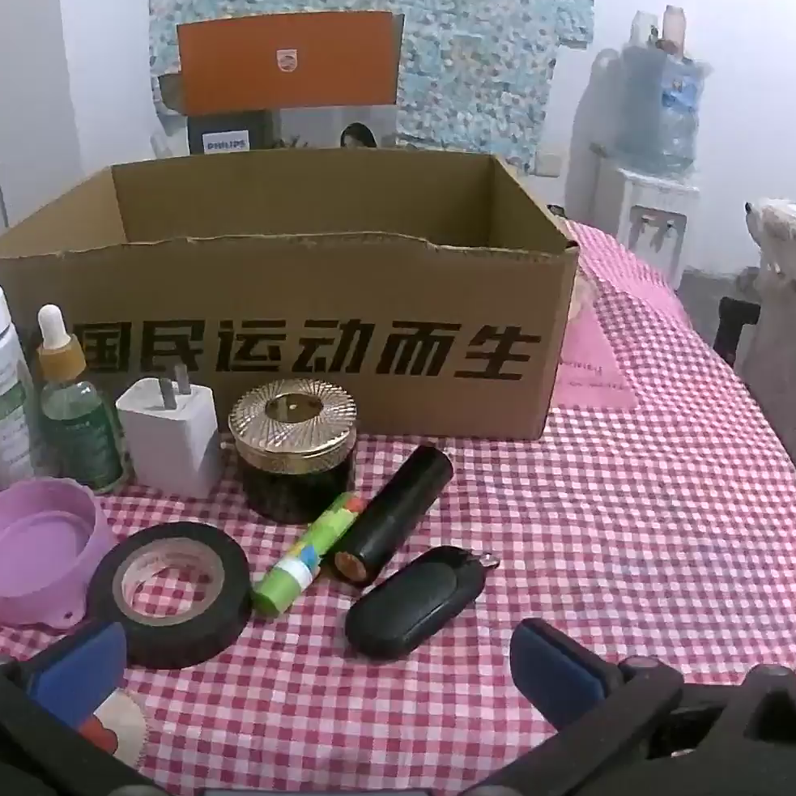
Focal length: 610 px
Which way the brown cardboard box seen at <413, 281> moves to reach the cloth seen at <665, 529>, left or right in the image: right.
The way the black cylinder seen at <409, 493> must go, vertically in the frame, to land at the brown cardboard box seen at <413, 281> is up.
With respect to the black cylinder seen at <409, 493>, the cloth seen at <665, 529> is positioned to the right in the frame.
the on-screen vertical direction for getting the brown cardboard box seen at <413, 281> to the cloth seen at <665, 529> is down
